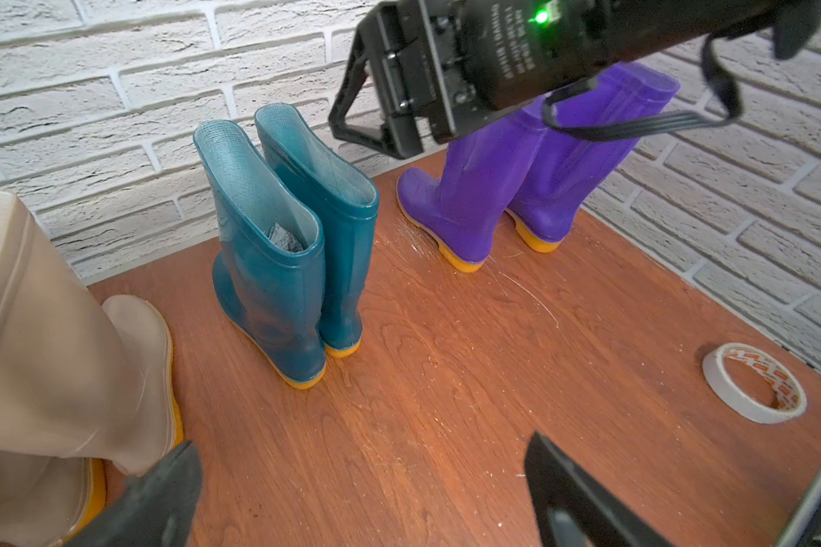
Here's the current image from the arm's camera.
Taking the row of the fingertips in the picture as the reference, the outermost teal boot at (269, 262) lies above it.
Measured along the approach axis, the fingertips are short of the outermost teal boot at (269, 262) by 15.3 centimeters.
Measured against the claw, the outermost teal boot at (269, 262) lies left.
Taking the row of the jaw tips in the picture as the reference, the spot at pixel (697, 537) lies below it.
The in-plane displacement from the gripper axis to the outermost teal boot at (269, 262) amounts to 7.0 centimeters left and 2.3 centimeters down.
